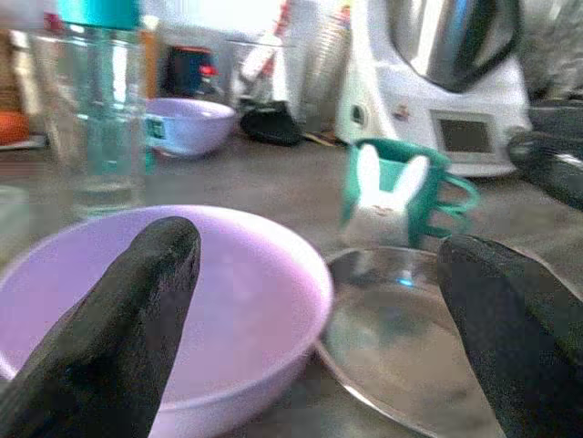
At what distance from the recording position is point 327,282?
0.184 metres

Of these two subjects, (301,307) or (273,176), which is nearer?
(301,307)

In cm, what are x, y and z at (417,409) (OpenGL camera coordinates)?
(6.4, -10.0, -19.2)

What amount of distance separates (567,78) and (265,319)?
0.822m

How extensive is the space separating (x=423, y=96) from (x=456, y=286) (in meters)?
0.516

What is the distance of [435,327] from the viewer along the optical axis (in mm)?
250

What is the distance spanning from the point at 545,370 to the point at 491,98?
63.4cm

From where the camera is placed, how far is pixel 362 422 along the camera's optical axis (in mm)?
182

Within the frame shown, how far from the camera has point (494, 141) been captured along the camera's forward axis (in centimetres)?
56.1

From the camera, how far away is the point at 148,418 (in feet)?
0.232

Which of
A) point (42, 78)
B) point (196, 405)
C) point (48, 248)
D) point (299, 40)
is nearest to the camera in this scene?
point (196, 405)

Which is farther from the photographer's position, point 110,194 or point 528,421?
point 110,194

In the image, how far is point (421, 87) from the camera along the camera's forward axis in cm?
55.0

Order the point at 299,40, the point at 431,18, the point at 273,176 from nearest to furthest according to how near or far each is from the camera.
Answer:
the point at 273,176
the point at 431,18
the point at 299,40

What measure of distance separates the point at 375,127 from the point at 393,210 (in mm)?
274

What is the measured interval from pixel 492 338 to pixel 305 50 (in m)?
0.653

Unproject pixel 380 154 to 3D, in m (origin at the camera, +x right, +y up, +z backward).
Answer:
(0.076, 0.056, -0.332)

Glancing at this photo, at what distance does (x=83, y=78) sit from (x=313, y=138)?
17.22 inches

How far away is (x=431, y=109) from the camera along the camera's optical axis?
542mm

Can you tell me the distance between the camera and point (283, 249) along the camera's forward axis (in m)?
0.218

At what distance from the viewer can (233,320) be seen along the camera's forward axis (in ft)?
0.689

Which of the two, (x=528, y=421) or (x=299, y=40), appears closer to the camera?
(x=528, y=421)

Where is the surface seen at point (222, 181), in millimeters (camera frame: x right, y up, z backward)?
(-87, 43, -443)
